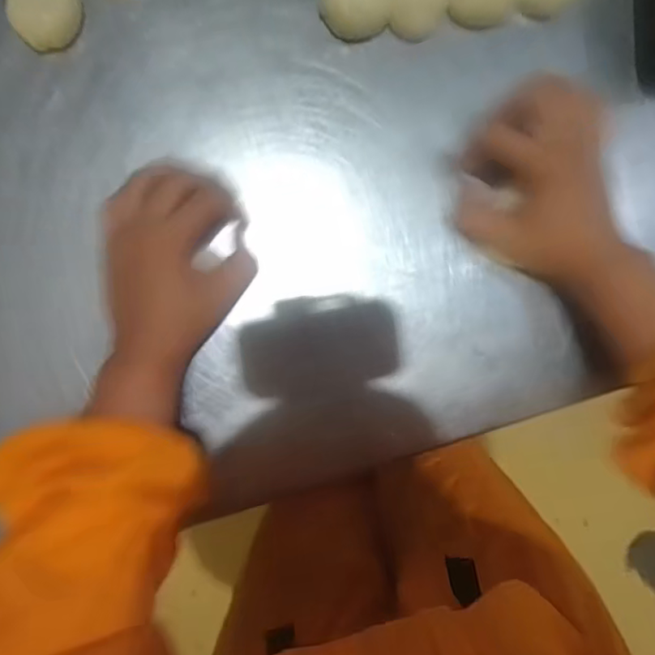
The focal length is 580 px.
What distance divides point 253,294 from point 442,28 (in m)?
0.23

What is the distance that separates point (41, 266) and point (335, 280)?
21.0 centimetres

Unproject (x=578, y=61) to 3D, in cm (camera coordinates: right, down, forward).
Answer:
(17.9, -19.0, 42.1)

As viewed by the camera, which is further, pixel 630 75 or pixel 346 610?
pixel 346 610

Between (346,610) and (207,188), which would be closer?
(207,188)

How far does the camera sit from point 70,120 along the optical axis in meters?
0.40

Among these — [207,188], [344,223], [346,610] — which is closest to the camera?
[207,188]

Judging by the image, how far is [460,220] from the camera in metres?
0.41

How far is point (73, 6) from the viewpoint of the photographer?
1.279 feet

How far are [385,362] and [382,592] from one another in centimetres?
21.5

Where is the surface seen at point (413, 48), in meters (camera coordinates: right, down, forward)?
(0.060, -0.198, 0.413)

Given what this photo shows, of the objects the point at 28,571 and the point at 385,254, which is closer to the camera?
the point at 28,571

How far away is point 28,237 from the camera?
401 mm

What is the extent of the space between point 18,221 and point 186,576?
118.4cm

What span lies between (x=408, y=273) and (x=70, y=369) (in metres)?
0.25

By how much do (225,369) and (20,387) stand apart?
0.15 meters

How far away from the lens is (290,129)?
409mm

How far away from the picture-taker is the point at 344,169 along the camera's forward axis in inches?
16.15

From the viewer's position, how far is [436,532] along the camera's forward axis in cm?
55.0

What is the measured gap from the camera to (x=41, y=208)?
400 millimetres

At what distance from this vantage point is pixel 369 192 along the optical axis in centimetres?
41.1

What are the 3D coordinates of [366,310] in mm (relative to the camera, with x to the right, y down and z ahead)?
(28, -12, 414)

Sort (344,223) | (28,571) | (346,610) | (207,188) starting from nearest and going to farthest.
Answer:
(28,571) → (207,188) → (344,223) → (346,610)
